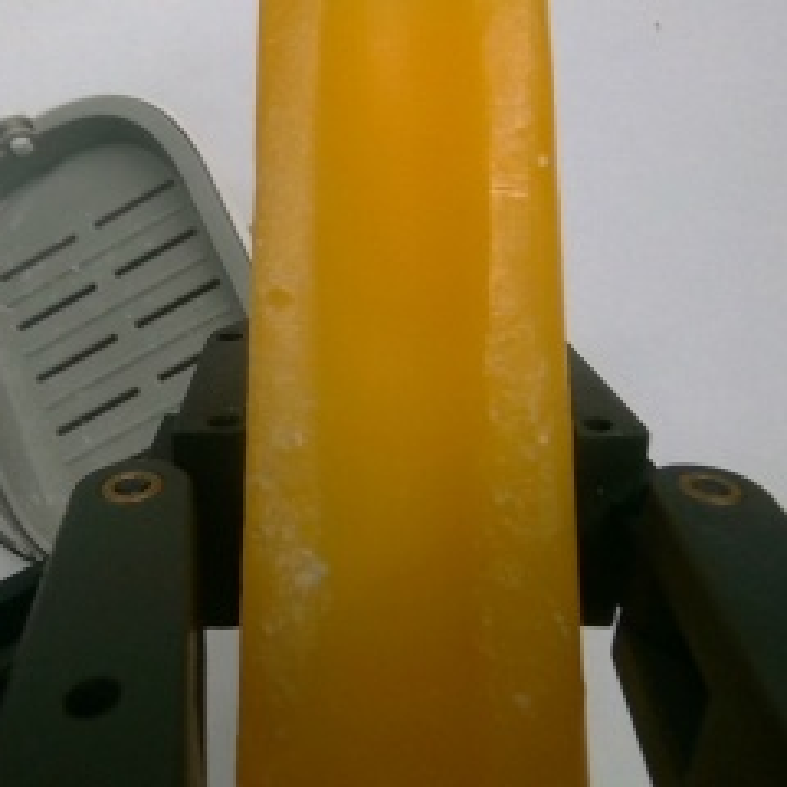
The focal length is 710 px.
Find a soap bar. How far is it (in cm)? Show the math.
Location: (408, 532)
Endpoints: (250, 393), (565, 393)
Span in pixels = 565 − 250 = 315 px
Physical span ≈ 3.3 cm
Distance from the camera = focal length × physical span ÷ span in pixels = 710 × 3.3 ÷ 315 = 7.4 cm
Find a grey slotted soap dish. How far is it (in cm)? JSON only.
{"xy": [67, 273], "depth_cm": 19.8}
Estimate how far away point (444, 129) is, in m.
0.077
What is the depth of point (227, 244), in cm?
17.9
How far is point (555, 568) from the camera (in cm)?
7.1
